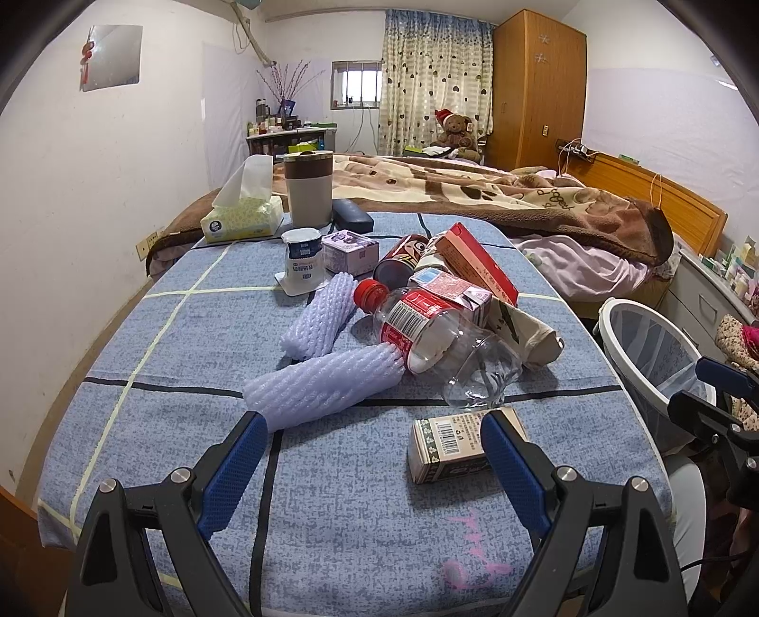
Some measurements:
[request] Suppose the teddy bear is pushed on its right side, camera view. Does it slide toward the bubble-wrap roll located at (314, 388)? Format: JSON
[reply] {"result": "yes"}
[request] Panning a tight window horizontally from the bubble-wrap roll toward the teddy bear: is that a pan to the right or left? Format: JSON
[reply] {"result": "right"}
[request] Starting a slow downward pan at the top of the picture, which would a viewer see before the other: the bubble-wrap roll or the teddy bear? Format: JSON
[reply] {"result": "the teddy bear"}
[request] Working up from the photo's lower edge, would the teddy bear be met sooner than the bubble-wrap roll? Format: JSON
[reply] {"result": "no"}
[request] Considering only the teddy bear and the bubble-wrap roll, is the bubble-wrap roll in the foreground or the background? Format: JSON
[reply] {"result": "the foreground"}
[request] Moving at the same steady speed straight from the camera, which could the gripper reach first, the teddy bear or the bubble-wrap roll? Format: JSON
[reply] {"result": "the bubble-wrap roll"}
